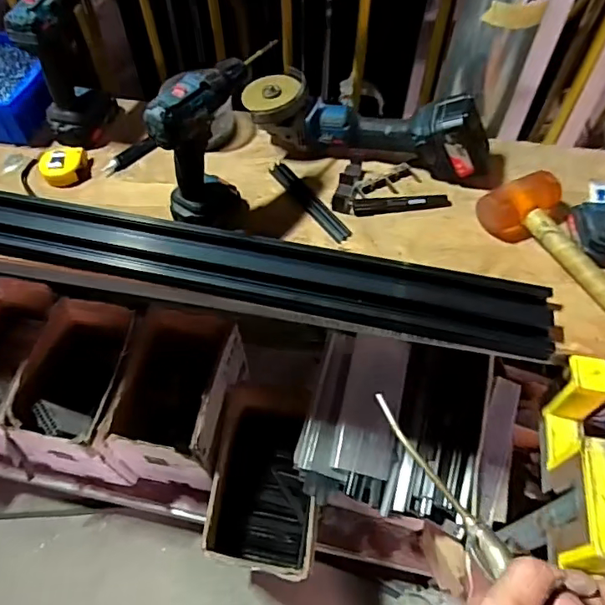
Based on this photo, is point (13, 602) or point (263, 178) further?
point (13, 602)

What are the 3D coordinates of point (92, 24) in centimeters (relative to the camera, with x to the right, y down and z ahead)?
(-66.4, -87.8, 157.6)

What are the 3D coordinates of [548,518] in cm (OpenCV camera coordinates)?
(30.7, 26.9, 67.9)

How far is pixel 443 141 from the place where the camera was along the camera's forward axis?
0.738 m

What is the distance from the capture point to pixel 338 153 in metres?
0.811

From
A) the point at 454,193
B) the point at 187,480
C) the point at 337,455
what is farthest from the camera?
the point at 187,480

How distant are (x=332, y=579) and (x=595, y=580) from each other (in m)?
1.077

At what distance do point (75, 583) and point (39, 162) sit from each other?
1.077 metres

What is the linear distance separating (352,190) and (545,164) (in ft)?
1.036

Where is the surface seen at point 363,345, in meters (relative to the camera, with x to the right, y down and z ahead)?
(0.121, 0.085, 1.058)

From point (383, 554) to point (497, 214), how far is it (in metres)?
0.846

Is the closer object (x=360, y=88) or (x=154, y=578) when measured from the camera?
(x=360, y=88)

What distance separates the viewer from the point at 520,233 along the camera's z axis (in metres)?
0.737

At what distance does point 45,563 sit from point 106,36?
1.555 metres

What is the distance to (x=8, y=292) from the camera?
49.01 inches

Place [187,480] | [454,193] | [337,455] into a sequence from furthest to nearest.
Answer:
[187,480], [337,455], [454,193]

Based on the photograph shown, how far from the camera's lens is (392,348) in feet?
3.445

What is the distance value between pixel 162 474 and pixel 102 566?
33.2 centimetres

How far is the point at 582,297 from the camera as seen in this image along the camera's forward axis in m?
0.685

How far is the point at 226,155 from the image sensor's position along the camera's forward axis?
0.817m

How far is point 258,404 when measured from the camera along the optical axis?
1278 mm

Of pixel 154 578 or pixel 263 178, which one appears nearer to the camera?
pixel 263 178

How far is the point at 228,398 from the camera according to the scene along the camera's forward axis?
1151 millimetres
